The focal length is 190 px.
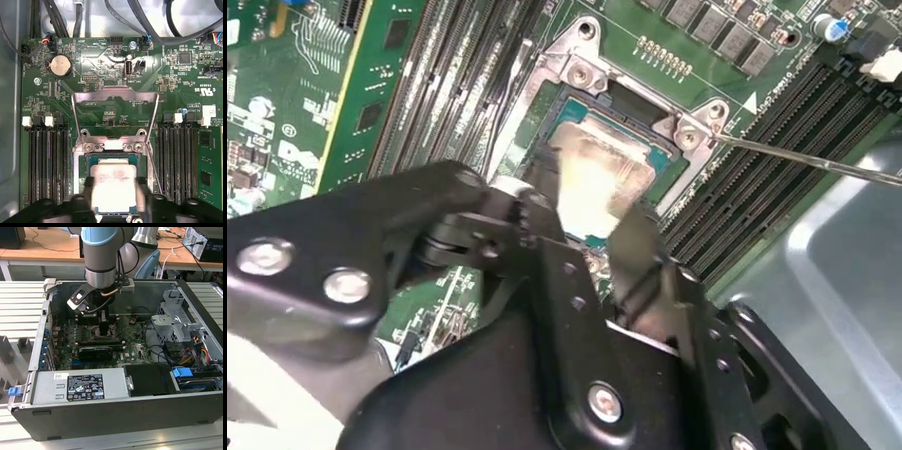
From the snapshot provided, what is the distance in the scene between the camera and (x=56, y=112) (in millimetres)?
178

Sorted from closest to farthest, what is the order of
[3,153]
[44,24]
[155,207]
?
1. [155,207]
2. [3,153]
3. [44,24]

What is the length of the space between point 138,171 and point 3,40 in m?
0.167

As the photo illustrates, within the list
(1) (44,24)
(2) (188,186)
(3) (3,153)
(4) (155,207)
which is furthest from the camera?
(1) (44,24)

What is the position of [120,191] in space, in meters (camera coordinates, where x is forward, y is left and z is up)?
(0.166, -0.008, -0.073)

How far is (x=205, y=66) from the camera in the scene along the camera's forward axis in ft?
0.609

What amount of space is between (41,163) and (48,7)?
0.532 ft

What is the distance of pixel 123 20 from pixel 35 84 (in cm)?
10.3

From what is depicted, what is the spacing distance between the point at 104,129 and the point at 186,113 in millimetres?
76

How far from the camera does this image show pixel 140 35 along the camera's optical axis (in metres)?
0.197

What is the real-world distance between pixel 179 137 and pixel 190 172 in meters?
0.035

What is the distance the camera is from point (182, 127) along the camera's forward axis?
17.5cm

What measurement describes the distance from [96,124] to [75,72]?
5.5 centimetres

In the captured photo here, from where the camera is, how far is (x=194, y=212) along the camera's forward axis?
10.1 centimetres

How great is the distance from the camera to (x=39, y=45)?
164 millimetres

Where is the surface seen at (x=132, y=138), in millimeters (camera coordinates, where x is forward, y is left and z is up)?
(172, -19, -25)

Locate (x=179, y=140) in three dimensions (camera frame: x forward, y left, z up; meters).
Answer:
(0.177, -0.065, -0.028)

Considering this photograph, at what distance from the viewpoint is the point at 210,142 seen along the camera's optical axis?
0.513 ft

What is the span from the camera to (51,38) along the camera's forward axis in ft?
0.550

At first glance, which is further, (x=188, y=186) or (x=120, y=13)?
(x=120, y=13)

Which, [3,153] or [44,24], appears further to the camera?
[44,24]

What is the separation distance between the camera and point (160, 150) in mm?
177

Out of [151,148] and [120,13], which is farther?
[120,13]
